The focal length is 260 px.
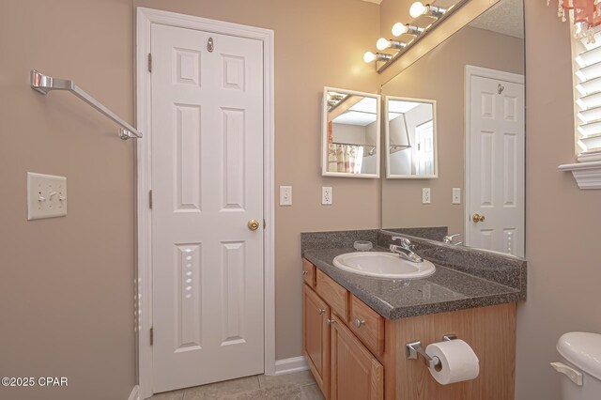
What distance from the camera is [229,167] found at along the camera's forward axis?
161 centimetres

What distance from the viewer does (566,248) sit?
845 millimetres

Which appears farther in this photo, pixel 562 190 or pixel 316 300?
pixel 316 300

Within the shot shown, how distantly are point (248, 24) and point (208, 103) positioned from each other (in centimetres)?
58

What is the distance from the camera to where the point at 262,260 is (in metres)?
1.67

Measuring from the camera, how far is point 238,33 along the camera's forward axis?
161cm

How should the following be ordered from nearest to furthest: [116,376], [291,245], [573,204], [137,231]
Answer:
[573,204], [116,376], [137,231], [291,245]

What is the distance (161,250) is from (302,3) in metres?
1.84

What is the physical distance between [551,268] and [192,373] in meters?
1.85

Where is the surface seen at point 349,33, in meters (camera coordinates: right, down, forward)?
(0.35, -1.19, 1.83)

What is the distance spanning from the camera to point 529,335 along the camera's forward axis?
94 cm

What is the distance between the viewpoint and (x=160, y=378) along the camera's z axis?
1.51 metres

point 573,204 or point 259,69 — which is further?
point 259,69

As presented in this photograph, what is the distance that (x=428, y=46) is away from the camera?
1.47 metres

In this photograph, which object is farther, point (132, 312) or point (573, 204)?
point (132, 312)

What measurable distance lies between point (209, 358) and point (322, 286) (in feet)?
2.87

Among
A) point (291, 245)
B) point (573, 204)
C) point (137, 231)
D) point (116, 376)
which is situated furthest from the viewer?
point (291, 245)

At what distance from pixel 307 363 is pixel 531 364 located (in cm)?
118

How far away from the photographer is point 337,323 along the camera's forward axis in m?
1.20

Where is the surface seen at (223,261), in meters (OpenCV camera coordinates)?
(-0.48, 0.38, 1.61)

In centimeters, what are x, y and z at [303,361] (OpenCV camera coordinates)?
(2, 110, 174)

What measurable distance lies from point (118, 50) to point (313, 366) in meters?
2.01

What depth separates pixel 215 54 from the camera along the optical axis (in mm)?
1580
